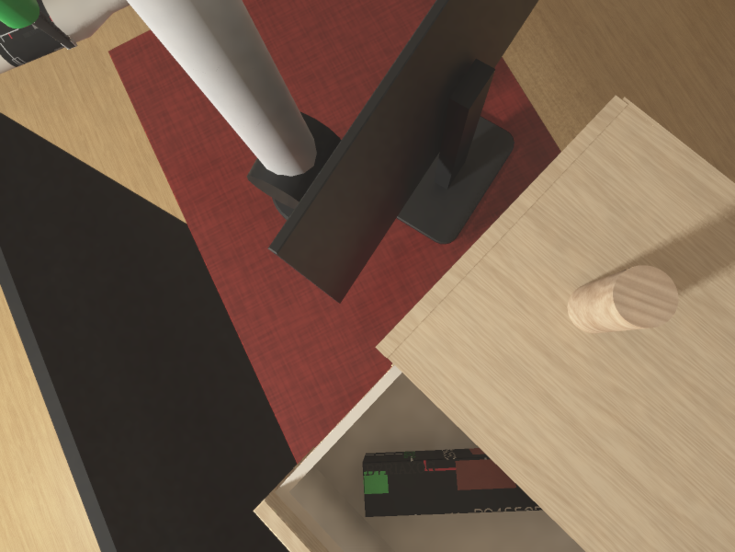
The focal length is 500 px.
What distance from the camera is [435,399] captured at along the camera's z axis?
351 mm

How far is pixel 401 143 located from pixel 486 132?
1.294 feet

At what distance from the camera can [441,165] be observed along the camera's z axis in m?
0.73

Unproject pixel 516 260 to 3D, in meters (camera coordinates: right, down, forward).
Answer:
(0.109, -0.011, 0.362)

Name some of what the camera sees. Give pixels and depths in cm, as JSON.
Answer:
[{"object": "cylinder", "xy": [624, 301], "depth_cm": 27.7}, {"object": "monitor", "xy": [406, 143], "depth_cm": 49.2}]

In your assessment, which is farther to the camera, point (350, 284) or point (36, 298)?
point (36, 298)

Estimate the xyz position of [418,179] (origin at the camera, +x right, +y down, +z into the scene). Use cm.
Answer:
(6.9, -13.0, 67.4)

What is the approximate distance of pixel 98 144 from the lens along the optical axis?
6.028 ft

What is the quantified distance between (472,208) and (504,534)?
19.20 inches

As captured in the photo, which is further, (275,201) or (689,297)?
(275,201)

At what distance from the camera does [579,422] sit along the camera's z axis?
34.2 cm

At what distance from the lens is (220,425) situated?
3.848 ft

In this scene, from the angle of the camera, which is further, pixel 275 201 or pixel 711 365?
pixel 275 201

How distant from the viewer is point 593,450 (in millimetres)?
339

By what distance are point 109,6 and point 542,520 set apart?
0.75 meters

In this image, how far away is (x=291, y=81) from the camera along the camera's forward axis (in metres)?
0.87

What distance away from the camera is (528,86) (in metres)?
1.75

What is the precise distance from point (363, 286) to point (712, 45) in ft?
5.67
